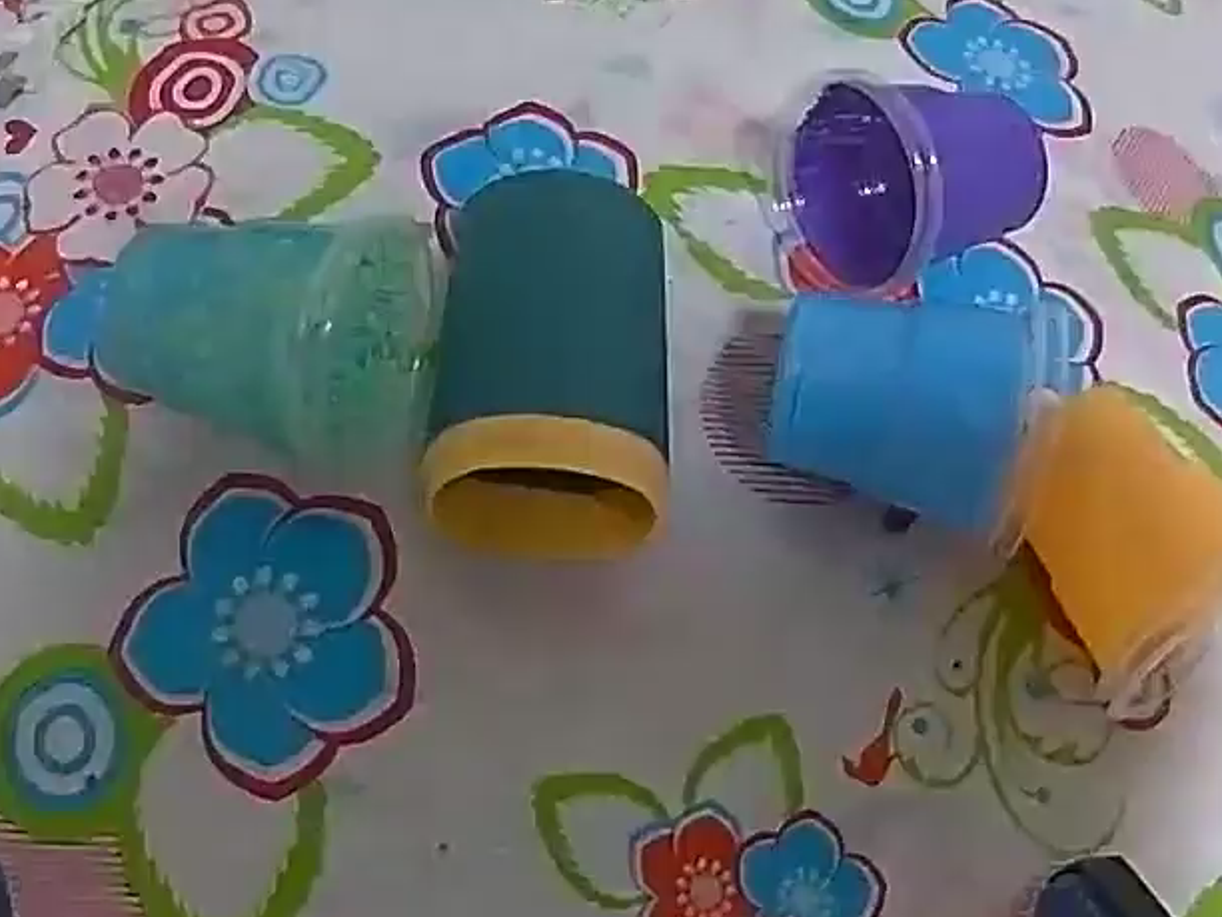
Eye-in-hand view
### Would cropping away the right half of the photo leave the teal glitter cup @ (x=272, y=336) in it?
Yes.

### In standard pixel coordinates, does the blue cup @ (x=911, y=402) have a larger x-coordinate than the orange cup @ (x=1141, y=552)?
No.

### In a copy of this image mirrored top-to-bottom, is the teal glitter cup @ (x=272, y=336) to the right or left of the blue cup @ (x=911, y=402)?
Left.

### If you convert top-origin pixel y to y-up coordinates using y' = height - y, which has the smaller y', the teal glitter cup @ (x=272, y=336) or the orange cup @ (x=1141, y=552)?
The orange cup.

